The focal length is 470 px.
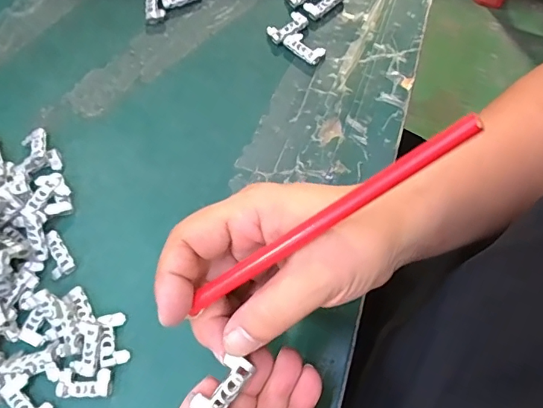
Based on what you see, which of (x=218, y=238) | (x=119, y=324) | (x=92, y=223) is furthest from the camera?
(x=92, y=223)

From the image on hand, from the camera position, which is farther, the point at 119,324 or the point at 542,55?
the point at 542,55

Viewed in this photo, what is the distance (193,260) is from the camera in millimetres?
214

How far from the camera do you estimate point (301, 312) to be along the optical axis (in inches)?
7.93

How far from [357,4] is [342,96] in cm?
8.5

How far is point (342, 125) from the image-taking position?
0.325 meters

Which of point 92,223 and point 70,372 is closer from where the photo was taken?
point 70,372

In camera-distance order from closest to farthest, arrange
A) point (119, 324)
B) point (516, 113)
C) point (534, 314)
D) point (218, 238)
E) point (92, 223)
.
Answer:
point (534, 314) → point (218, 238) → point (516, 113) → point (119, 324) → point (92, 223)

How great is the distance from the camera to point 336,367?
270 mm

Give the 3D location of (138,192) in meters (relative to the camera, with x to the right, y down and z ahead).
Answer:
(-0.089, -0.008, 0.331)

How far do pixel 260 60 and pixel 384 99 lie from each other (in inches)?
3.86

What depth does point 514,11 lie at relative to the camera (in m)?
1.210

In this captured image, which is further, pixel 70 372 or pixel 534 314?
pixel 70 372

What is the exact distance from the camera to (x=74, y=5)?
400mm

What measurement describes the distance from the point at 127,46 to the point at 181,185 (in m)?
0.128

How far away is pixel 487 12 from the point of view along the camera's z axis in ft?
4.028

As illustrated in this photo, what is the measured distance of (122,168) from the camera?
340 mm

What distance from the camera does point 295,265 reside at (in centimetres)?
20.2

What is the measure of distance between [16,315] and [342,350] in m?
0.199

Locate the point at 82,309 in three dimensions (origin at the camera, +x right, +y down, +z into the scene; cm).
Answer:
(-11.4, 6.5, 30.1)

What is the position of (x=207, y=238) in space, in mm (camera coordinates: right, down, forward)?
(-28, 15, 212)

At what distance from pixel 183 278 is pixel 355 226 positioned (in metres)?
0.080

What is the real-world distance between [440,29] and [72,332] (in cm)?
119.1
